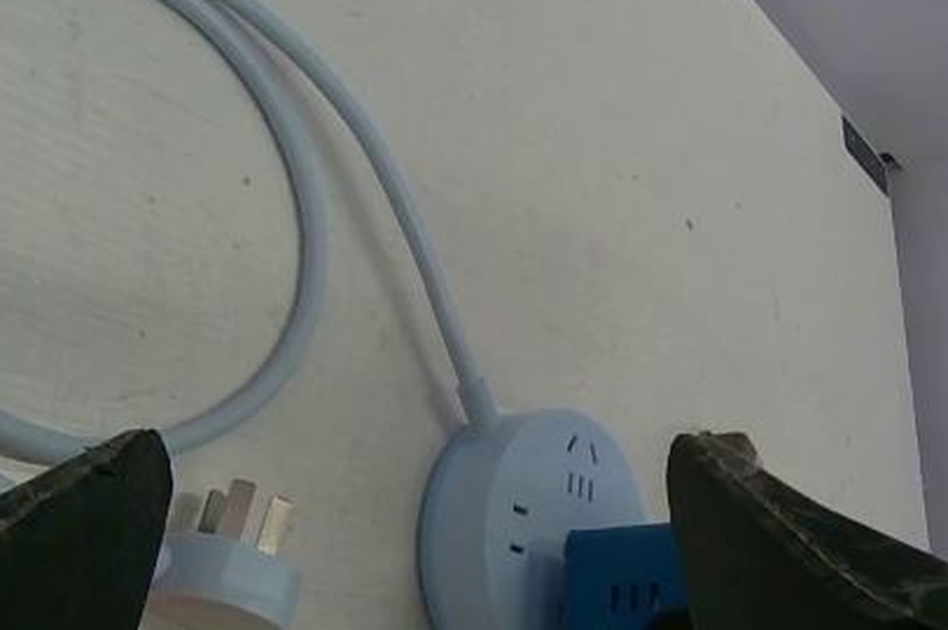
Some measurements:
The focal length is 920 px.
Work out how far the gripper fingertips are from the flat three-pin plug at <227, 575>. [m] roughly 0.086 m
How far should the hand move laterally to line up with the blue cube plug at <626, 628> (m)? 0.058 m to the right
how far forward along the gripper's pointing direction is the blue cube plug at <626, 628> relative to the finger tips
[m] roughly 0.025 m
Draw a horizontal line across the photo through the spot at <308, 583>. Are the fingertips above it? yes
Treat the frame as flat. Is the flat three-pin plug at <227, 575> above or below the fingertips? below
